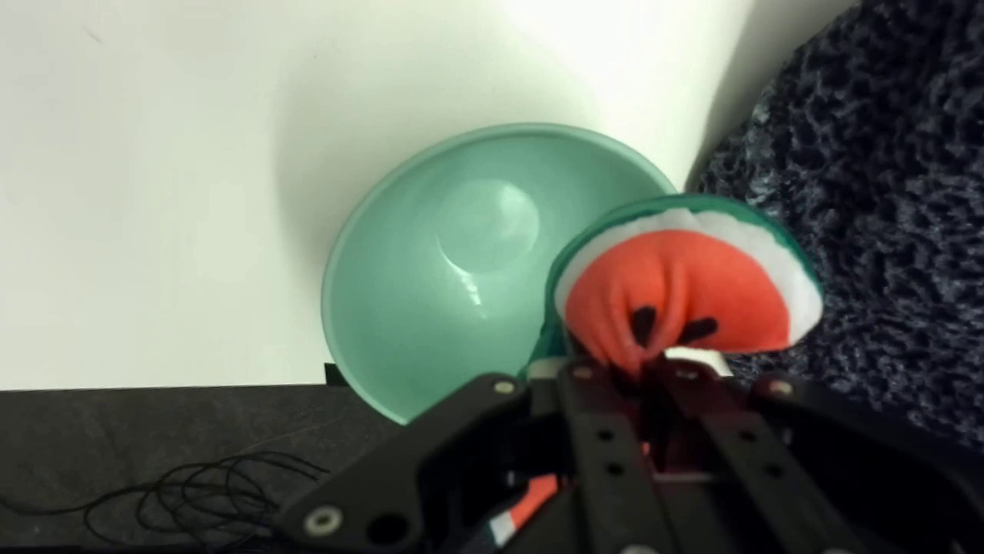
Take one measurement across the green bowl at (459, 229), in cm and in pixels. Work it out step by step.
True size ~ 15.0 cm
Edge pixels: (353, 388), (577, 128)
Size in pixels = sqrt((577 - 353)**2 + (388 - 128)**2) = 343 px
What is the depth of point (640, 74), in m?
0.296
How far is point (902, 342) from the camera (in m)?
0.324
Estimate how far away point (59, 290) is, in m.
0.303
